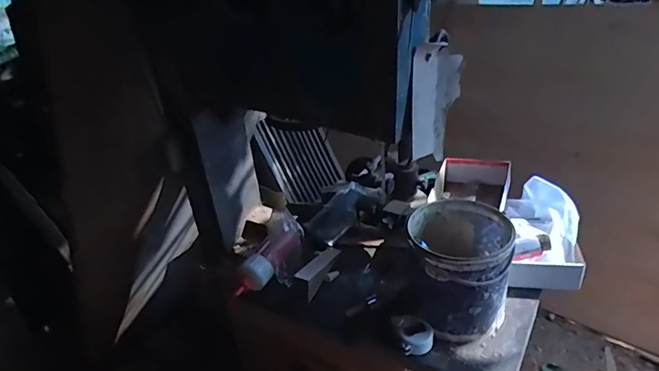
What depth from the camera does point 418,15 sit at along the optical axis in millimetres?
692

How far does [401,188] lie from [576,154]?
1425mm

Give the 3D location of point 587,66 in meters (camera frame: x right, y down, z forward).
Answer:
(1.133, -0.523, 2.031)

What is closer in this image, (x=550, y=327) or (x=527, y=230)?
(x=527, y=230)

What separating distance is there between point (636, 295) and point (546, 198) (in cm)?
120.7

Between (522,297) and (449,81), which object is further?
(522,297)

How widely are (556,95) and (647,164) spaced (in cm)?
47.9

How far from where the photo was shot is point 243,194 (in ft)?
4.52

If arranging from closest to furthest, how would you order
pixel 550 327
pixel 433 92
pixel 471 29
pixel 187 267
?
pixel 433 92 < pixel 187 267 < pixel 550 327 < pixel 471 29

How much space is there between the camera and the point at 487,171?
1139 millimetres

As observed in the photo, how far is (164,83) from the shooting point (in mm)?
1067

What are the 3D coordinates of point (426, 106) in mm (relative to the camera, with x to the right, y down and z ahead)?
(161, -132, 773)

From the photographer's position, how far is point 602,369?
69.06 inches

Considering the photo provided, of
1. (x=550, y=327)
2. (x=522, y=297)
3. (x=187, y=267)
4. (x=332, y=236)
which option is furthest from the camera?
(x=550, y=327)

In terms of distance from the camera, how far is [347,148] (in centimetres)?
217.2

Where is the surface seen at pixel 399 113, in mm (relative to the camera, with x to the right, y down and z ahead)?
(112, -114, 738)

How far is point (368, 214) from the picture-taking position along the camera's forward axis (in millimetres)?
933

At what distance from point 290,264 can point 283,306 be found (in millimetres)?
93

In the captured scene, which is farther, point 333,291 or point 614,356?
point 614,356

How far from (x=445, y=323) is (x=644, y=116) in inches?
64.79

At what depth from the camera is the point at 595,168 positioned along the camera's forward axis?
2.02 meters

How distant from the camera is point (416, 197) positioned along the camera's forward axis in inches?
40.08

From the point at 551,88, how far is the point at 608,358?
117.3 cm
